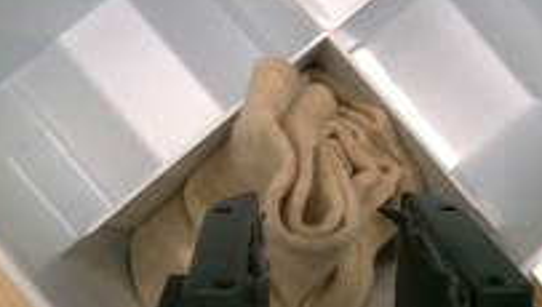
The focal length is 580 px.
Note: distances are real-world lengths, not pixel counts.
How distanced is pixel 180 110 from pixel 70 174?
39 mm

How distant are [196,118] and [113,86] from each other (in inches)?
1.08

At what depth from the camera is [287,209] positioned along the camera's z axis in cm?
12.3

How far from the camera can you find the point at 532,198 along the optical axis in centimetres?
18.0

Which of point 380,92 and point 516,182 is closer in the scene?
point 380,92

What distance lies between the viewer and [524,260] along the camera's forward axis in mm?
108

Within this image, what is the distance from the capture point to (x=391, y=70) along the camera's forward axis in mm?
190

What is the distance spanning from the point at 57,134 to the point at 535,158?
0.490 feet

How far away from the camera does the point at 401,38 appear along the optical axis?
192 mm

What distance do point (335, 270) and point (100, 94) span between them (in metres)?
0.094

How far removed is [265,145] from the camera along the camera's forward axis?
4.81 inches

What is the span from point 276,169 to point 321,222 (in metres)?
0.015

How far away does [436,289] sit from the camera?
7.6 cm

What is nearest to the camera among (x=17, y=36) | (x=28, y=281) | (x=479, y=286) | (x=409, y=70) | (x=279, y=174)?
(x=479, y=286)

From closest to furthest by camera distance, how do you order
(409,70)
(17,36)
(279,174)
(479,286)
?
1. (479,286)
2. (279,174)
3. (17,36)
4. (409,70)

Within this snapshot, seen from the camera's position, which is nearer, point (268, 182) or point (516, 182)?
point (268, 182)

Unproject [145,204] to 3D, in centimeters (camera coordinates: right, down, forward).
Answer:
(-3.0, 1.2, 14.0)

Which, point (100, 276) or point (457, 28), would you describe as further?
point (457, 28)

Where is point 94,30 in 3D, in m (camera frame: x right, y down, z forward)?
(-0.055, -0.038, 0.184)

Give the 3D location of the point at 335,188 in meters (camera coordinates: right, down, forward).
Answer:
(0.014, 0.008, 0.124)

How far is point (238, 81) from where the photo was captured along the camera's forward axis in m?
0.185

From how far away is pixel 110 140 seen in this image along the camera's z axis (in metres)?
0.181

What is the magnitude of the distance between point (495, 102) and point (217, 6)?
9.5cm
